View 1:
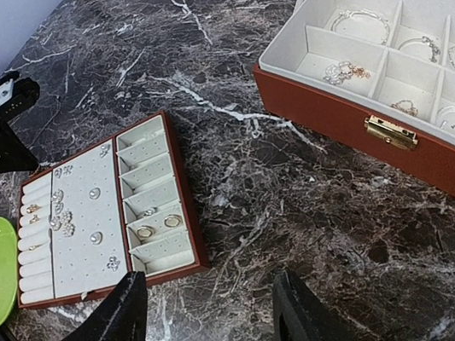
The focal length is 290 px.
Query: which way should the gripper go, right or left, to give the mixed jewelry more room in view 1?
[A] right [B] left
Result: B
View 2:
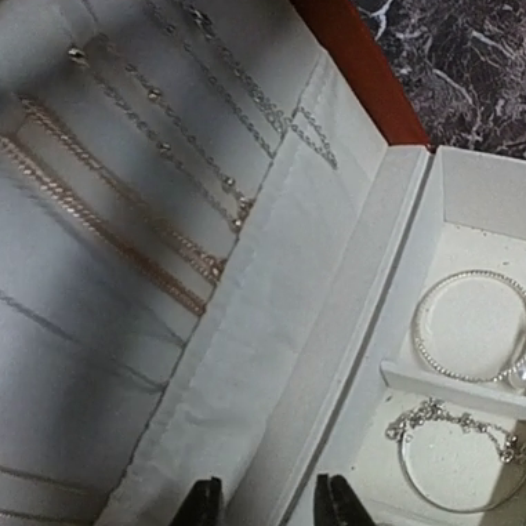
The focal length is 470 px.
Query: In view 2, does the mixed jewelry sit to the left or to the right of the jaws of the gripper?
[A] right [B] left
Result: A
